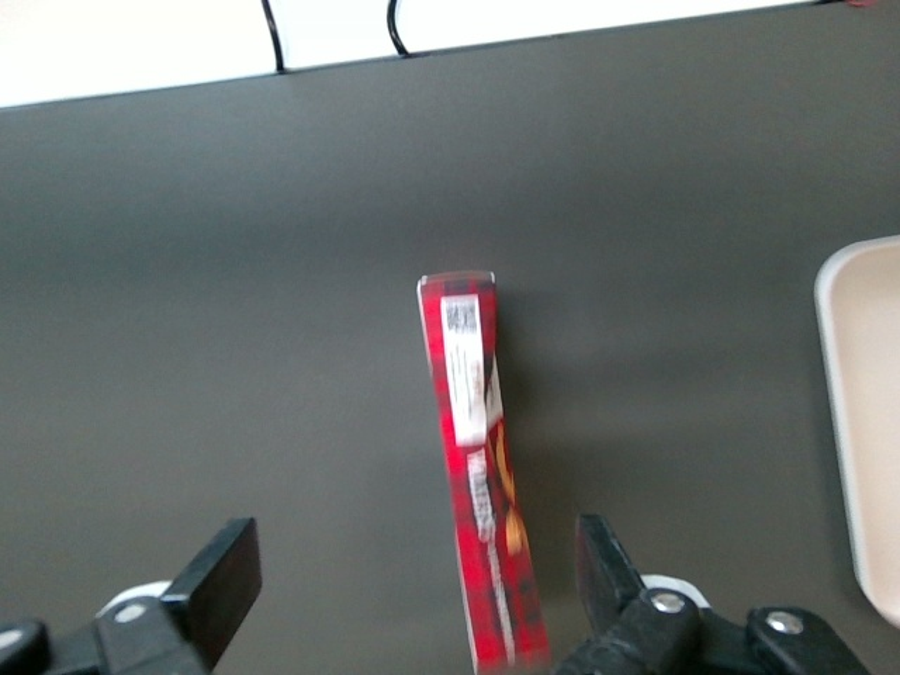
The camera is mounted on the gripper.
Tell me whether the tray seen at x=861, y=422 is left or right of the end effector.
Hmm, right.
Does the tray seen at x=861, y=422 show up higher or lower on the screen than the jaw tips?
The tray seen at x=861, y=422 is higher in the 2D image.
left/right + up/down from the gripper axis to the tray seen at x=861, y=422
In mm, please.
It's 299 millimetres right and 38 millimetres down in the gripper's frame.
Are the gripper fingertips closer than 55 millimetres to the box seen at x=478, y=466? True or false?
False.
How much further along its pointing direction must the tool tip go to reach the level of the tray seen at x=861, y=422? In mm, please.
Looks like 211 millimetres.
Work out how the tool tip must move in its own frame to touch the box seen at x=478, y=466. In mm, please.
The TCP reaches the box seen at x=478, y=466 after a tool-frame translation of 26 millimetres right, 30 millimetres down and 115 millimetres forward.
